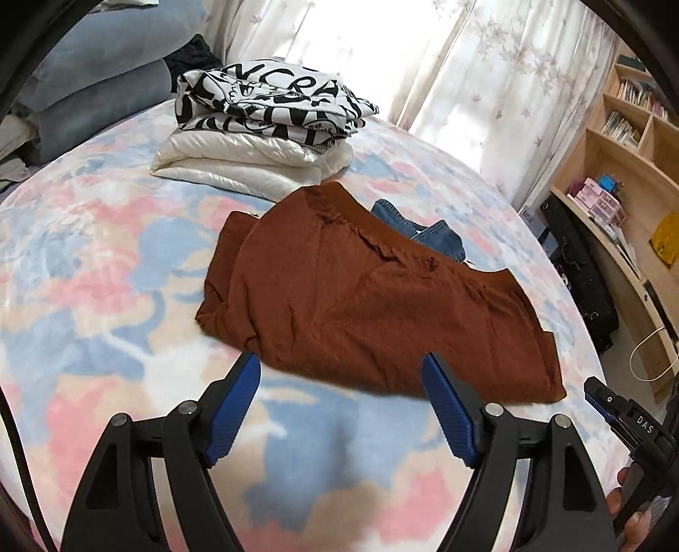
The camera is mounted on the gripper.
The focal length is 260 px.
Input: Based on this photo, what's the distance between pixel <425, 144> and pixel <343, 495>, in m? A rough figure will do. Format: JSON
Output: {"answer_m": 1.30}
Input: Based on this photo, what's the distance between pixel <426, 235> and pixel <253, 88>, in m? A rough figure will do. Format: JSON
Output: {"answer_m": 0.38}
Input: Based on this photo, what's the distance between pixel <192, 429> and pixel <455, 192>, in m? A rough figure will do. Format: JSON
Output: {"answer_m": 0.84}
Input: Are the camera and pixel <343, 495> separated by more than 0.1 m? Format: JSON
Output: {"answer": true}
Input: As seen in the photo, which lies farther from the camera: pixel <253, 88> or pixel <426, 235>? Format: JSON
Output: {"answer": "pixel <426, 235>"}
Input: Give me the depth of pixel <455, 192>. Report lengths in m. A rough figure will do. Format: JSON
Output: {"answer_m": 0.71}
Input: please estimate depth for pixel <192, 429>
Report lengths in m. A rough figure will do. Format: JSON
Output: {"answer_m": 0.06}
